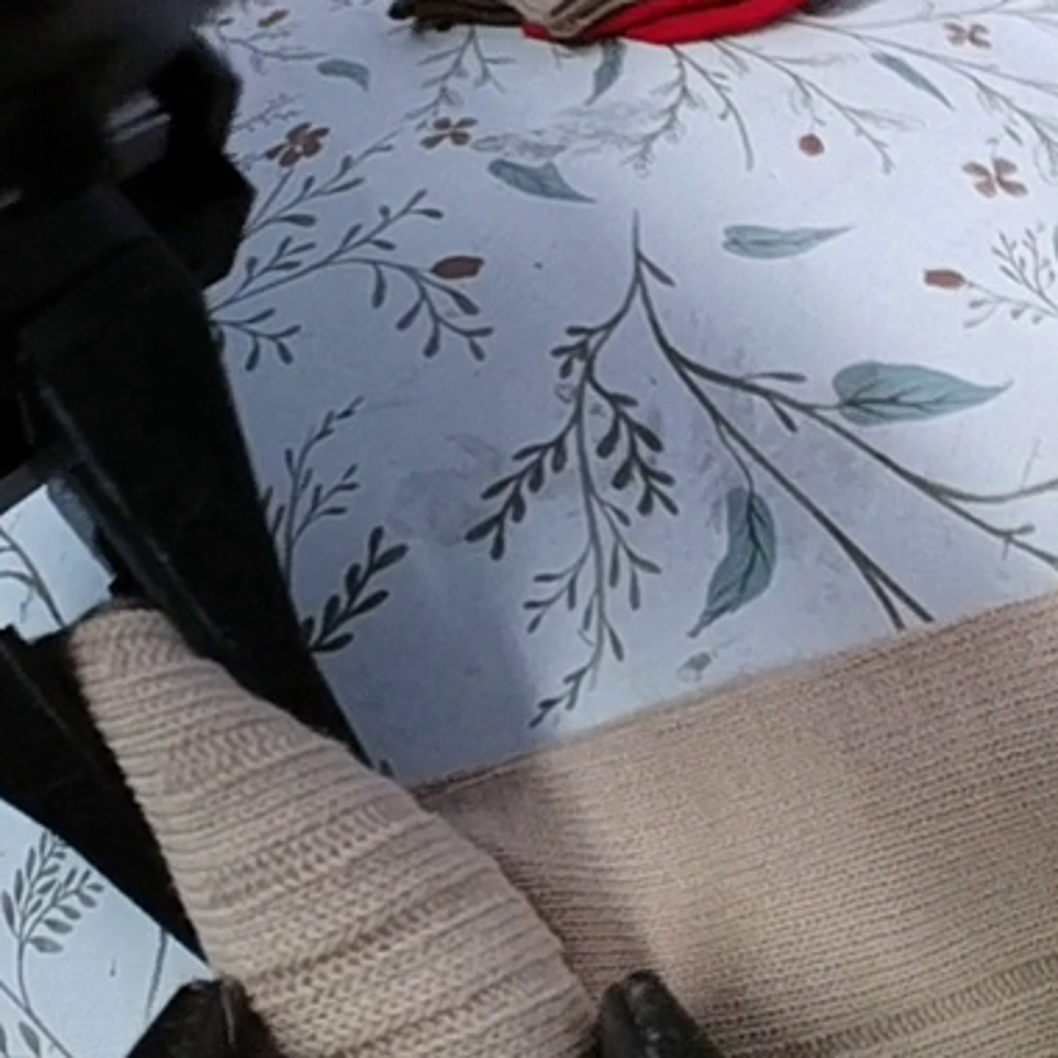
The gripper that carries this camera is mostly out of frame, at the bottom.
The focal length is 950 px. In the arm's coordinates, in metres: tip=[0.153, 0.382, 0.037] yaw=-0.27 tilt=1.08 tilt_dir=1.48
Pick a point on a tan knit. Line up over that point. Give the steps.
Tan knit: at (427, 1014)
Going straight down, the gripper lands at: (415, 1019)
Gap right in the image ≈ 0.005 m
Gap up in the image ≈ -0.001 m
Image right, in the arm's axes = (cos(yaw), sin(yaw)) = (cos(-0.27), sin(-0.27)) = (0.964, -0.267)
Image up, in the arm's axes = (-sin(yaw), cos(yaw)) = (0.267, 0.964)
Move = gap right × image right + gap up × image up = 0.005 × (0.964, -0.267) + (-0.001) × (0.267, 0.964) = (0.005, -0.002) m
Target = tip + move = (0.153, 0.382) + (0.005, -0.002) = (0.158, 0.380) m
Length of the move = √(0.005² + (-0.002)²) = 0.005 m
Lined up to begin with (within 0.02 m)? 0.005 < 0.02, so yes
